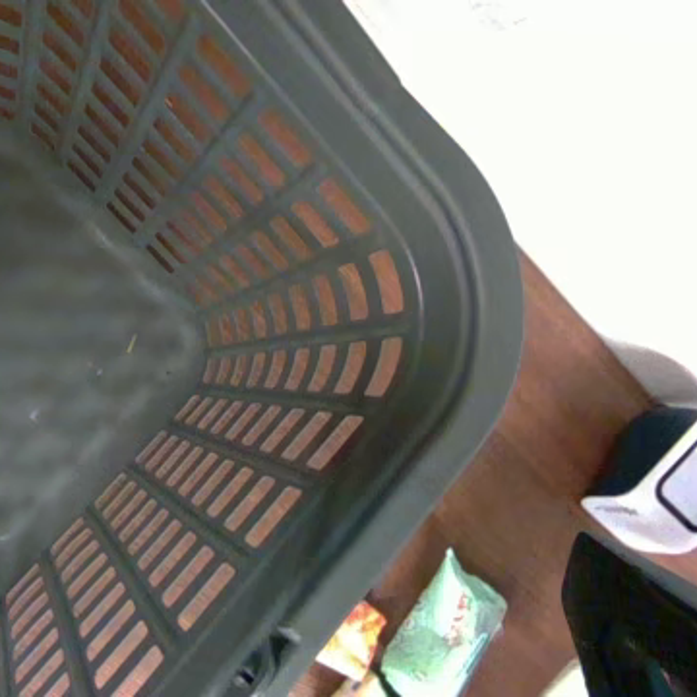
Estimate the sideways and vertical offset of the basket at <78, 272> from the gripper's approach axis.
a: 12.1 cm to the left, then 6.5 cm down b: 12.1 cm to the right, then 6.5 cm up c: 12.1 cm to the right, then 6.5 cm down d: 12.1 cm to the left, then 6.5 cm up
a
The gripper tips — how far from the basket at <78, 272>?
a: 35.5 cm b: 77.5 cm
a
